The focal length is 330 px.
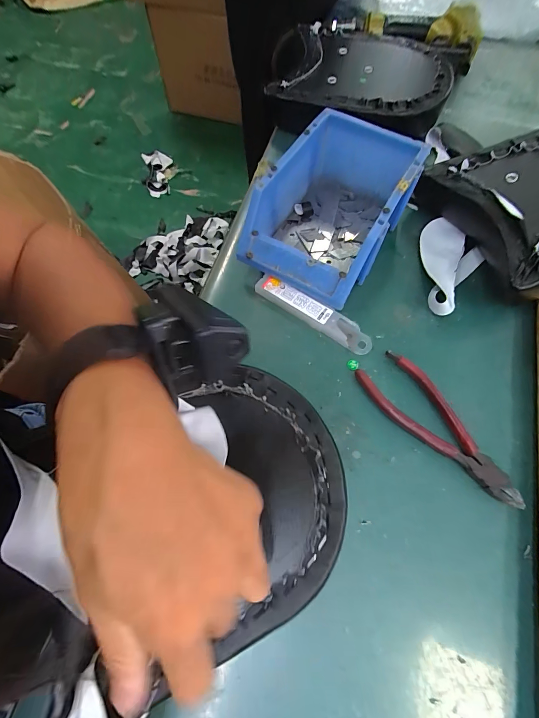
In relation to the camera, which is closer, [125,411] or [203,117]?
[125,411]

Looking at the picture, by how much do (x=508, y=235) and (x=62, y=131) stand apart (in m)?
2.00

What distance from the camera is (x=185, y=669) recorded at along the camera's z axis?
0.420ft

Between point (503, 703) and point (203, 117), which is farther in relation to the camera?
point (203, 117)

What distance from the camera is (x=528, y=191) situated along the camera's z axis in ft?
1.11

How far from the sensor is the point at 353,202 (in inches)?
15.48

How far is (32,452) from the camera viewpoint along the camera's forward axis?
0.22 meters

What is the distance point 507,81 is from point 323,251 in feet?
1.50

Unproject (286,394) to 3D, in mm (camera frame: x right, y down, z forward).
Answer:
(13, 26, 247)

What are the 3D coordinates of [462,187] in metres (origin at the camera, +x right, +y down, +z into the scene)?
(0.200, -0.178, 0.343)

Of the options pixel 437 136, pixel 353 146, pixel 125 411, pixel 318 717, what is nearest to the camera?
pixel 125 411

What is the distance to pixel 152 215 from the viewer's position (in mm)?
1352

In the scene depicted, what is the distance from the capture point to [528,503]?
0.844 feet

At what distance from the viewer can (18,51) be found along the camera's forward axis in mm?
1679

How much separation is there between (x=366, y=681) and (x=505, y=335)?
0.30 m

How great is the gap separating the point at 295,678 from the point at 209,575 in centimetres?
16.5

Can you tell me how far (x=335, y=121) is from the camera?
34.5 cm

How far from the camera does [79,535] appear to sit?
0.399 feet

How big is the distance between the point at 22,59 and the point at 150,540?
8.246ft

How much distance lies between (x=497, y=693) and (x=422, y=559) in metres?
0.09

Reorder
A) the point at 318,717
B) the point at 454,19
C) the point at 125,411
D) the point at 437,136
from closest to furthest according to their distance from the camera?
the point at 125,411
the point at 318,717
the point at 437,136
the point at 454,19

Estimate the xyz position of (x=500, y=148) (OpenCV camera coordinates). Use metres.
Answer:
(0.247, -0.224, 0.353)
